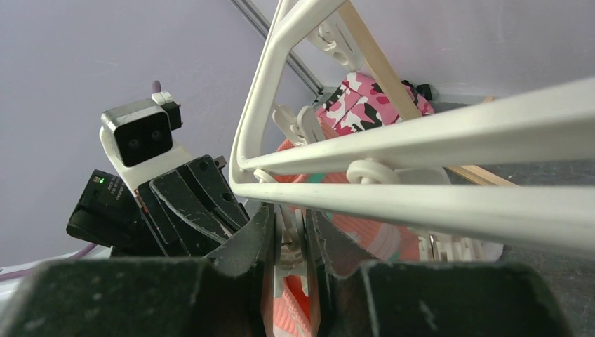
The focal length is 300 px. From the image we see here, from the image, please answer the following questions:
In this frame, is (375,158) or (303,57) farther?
(303,57)

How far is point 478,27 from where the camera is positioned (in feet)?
1.489

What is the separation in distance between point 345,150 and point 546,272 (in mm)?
422

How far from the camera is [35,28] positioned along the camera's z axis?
592 millimetres

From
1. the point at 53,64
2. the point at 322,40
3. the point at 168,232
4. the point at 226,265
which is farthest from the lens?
the point at 53,64

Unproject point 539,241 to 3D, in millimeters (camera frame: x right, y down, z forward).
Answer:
(33, 10, 41)

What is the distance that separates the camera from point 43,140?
644mm

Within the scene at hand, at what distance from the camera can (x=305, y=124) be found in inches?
7.31

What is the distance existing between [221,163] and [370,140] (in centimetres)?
21.5

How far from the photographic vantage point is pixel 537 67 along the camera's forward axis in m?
0.449

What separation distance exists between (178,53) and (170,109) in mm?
585

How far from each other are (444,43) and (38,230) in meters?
0.926

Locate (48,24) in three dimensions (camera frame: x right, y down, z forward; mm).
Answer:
(-494, -289, 601)

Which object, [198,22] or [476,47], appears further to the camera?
[198,22]

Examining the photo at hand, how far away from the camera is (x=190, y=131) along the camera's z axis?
2.642ft

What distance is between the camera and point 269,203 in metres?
0.131

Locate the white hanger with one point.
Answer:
[491, 126]

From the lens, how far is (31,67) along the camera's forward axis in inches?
23.77
